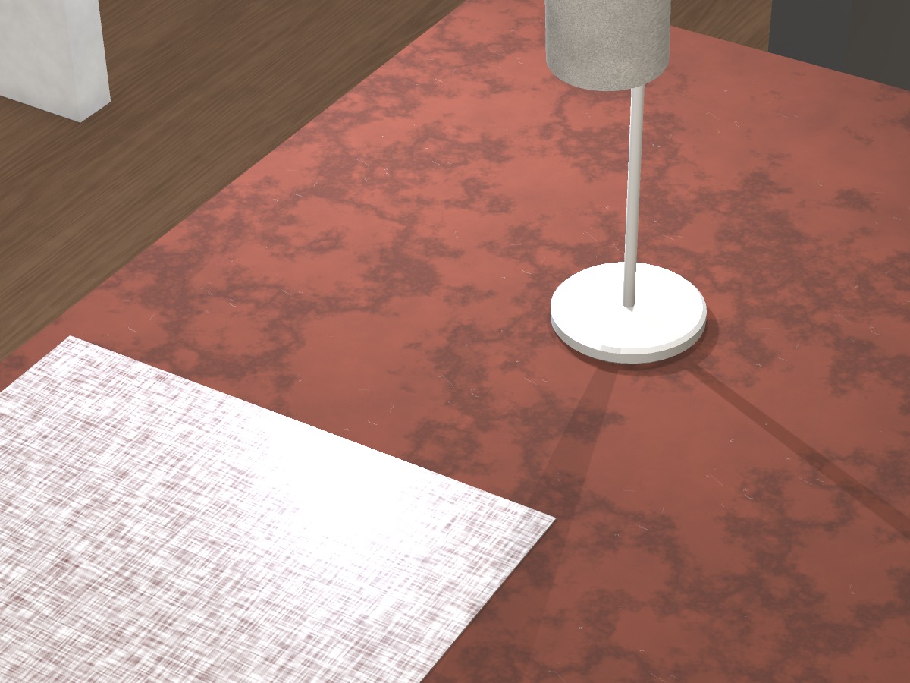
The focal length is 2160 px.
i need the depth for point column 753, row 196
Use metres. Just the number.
1.71

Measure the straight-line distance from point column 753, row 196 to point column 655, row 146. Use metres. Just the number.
0.11

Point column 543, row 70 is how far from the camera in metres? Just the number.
1.88

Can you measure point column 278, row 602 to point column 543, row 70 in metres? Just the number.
0.69

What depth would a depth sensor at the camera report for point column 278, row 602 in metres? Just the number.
1.35

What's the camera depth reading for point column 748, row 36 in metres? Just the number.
3.32

